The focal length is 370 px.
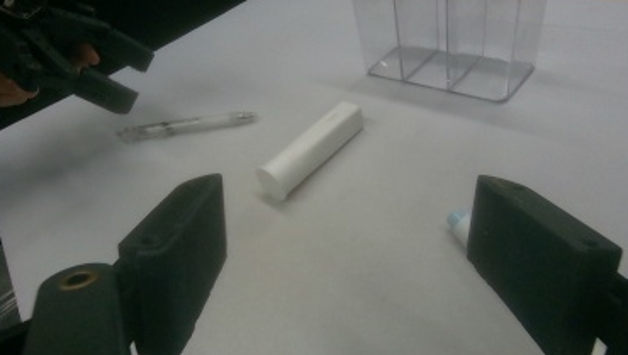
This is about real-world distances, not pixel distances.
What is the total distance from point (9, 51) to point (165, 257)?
28.3 centimetres

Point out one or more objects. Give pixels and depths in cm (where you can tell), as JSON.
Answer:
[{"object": "clear plastic organiser", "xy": [447, 26]}, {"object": "white cylinder", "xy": [311, 148], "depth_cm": 24.6}]

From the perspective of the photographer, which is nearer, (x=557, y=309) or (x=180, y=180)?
(x=557, y=309)

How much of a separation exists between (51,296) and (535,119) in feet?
0.890

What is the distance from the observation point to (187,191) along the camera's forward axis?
0.282 feet

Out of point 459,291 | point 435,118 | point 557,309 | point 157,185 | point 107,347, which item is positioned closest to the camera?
point 107,347

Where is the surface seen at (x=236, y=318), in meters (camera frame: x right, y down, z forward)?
(-0.040, 0.073, 0.192)

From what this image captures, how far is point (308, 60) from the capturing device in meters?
0.391

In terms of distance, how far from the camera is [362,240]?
20.8 centimetres

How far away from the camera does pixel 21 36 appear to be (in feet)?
0.850

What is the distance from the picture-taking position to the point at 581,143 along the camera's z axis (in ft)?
0.720

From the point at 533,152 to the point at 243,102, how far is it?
0.249 m

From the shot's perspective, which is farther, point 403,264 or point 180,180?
point 180,180

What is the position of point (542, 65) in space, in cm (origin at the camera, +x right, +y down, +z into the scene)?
(17.8, -8.7, 28.4)

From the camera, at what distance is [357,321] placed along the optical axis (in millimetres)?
175

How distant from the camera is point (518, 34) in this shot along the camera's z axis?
0.230 m

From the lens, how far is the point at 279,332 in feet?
0.594

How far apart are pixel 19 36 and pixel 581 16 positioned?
45.4 centimetres
